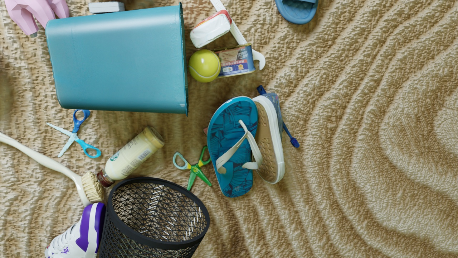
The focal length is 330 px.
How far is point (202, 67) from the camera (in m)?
0.624
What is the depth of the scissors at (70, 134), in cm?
71.1
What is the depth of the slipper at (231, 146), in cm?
73.6
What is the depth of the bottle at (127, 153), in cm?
72.7
